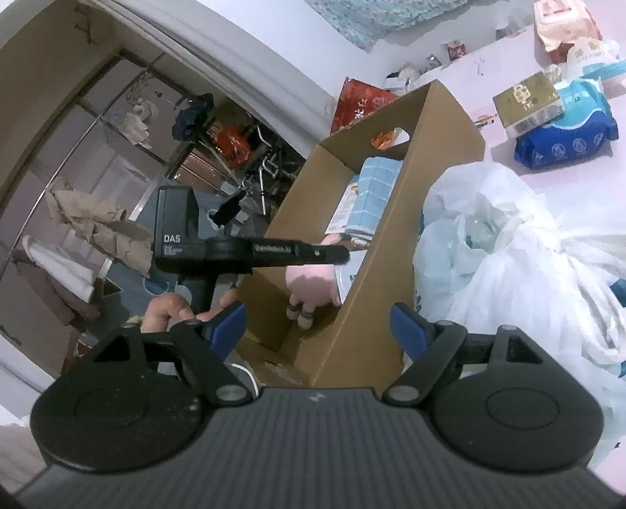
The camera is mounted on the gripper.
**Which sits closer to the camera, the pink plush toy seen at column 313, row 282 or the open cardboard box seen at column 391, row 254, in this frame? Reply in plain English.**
That would be the open cardboard box.

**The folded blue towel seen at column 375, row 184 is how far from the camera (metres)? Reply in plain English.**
Depth: 0.430m.

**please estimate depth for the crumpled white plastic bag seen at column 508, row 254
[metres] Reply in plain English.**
Around 0.113m.

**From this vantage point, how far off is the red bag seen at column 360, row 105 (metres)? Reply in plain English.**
I'd estimate 1.481m.

